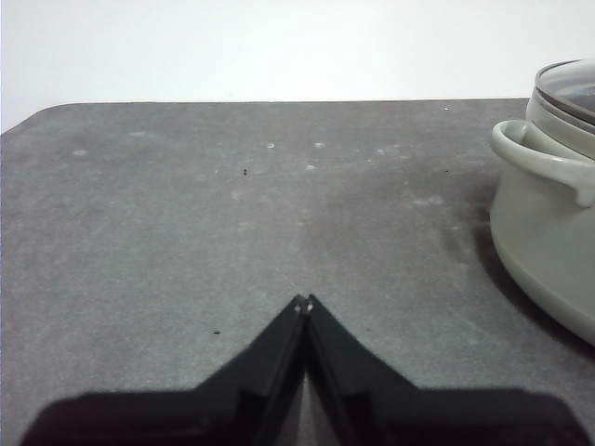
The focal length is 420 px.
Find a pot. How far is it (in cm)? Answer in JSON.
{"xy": [542, 213], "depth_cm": 26.0}
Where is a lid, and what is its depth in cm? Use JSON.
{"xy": [556, 81], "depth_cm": 31.5}
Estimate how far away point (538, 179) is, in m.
0.26
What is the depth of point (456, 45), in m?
0.70
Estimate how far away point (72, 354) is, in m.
0.27
